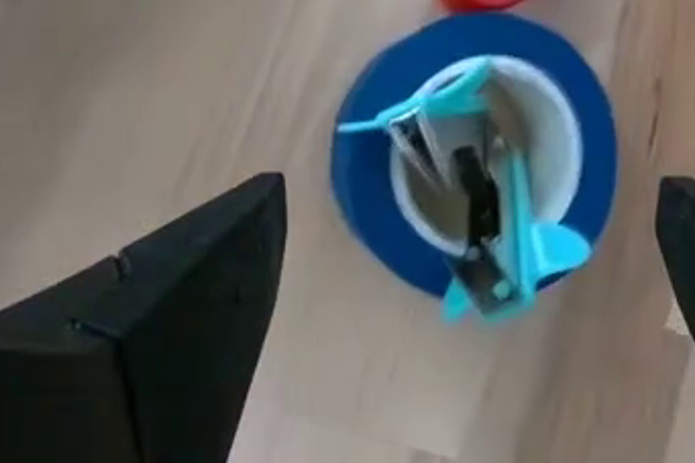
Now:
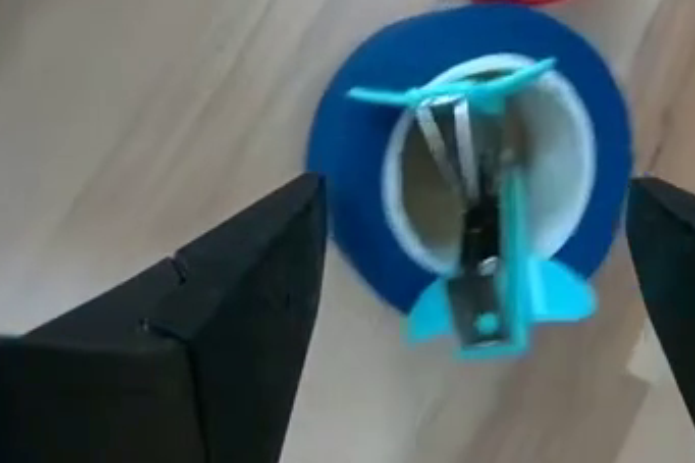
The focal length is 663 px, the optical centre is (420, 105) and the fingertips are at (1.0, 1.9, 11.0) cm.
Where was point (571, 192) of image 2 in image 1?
[565, 164]
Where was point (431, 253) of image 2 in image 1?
[446, 239]
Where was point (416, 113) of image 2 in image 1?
[388, 130]
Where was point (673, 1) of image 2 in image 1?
out of view
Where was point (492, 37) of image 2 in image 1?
[469, 43]
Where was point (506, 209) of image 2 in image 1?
[505, 189]
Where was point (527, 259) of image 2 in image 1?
[529, 227]
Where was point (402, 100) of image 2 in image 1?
[375, 124]
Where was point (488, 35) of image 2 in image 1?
[465, 42]
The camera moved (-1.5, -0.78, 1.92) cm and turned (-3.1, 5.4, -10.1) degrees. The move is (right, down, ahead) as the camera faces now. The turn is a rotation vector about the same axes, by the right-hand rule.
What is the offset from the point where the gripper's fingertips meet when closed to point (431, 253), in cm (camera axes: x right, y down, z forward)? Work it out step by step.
Match in image 1: (446, 239)
Lens distortion: small
With the camera's turn undone = (446, 239) rotated by (3.1, -5.4, 10.1) degrees = (363, 199)
Shift in x = 363 - 431 = -68 px
Pixels from centre = 363 - 420 = -57 px
Depth = (focal length × move right - pixels from centre × move ahead) / shift = (663 × (-1.5) - (-57) × 1.92) / (-68) = (-994.5 - (-109.44)) / (-68) = -885.06 / (-68) = 13.0 cm
Right of the camera = (x - centre x) × depth / focal length = (431 - 420) × 13.0 / 663 = 0.2 cm
Down from the camera = (y - centre y) × depth / focal length = (253 - 105) × 13.0 / 663 = 2.9 cm
Offset = (right, down, depth) - fingertips = (0.2, 2.9, 13.0) - (1.0, 1.9, 11.0) = (-0.8, 1.0, 2.0) cm
Is that point where the fingertips would close? no
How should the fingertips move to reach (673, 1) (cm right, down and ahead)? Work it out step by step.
Match in image 1: out of view, so can't triangulate
Depth by eye ≈ 17.3 cm
Right of the camera = (x - centre x) × depth / focal length = (673 - 420) × 17.3 / 663 = 6.6 cm
Down from the camera = (y - centre y) × depth / focal length = (1 - 105) × 17.3 / 663 = -2.7 cm
Offset = (right, down, depth) - fingertips = (6.6, -2.7, 17.3) - (1.0, 1.9, 11.0) = (5.6, -4.6, 6.3) cm
Is that point where the fingertips would close? no
